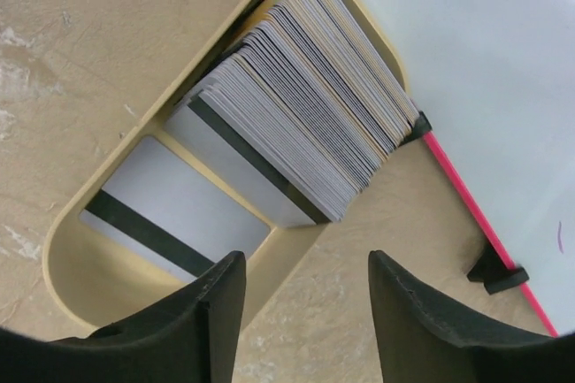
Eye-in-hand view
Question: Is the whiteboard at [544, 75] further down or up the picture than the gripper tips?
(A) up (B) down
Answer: (A) up

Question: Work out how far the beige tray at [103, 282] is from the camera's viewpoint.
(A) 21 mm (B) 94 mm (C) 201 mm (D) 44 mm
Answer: (C) 201 mm

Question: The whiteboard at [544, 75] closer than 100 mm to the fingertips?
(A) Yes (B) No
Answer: (B) No

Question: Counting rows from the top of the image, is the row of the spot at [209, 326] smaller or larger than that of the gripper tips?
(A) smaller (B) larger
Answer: (B) larger

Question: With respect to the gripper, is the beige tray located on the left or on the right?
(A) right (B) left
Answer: (B) left

